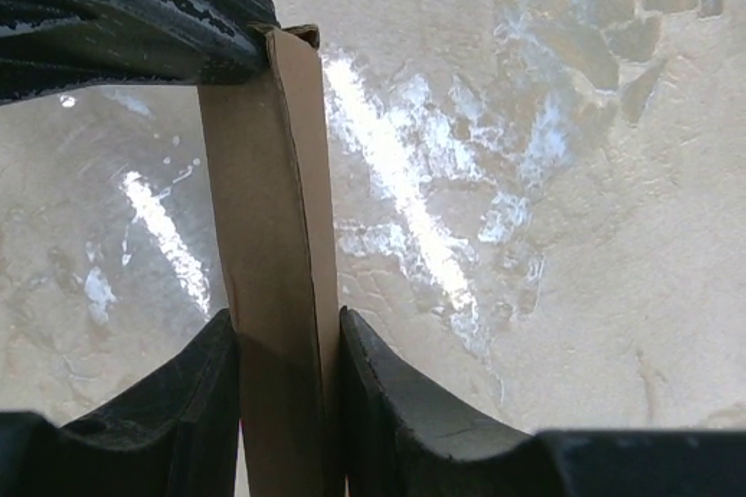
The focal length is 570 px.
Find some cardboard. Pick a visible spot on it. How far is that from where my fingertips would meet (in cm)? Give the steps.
Where the fingertips would meet: at (291, 320), depth ≈ 14.9 cm
Cardboard: at (264, 124), depth ≈ 11.0 cm
Forward = object depth - fingertip depth = 11.0 - 14.9 = -3.9 cm
Right of the fingertips ≈ -0.5 cm
Down from the fingertips ≈ -4.3 cm
Straight-line distance = √(forward² + right² + down²) = √((-3.9)² + (-0.5)² + (-4.3)²) = 5.8 cm
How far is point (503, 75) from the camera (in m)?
0.194
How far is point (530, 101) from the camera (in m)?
0.197
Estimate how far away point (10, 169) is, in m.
0.193
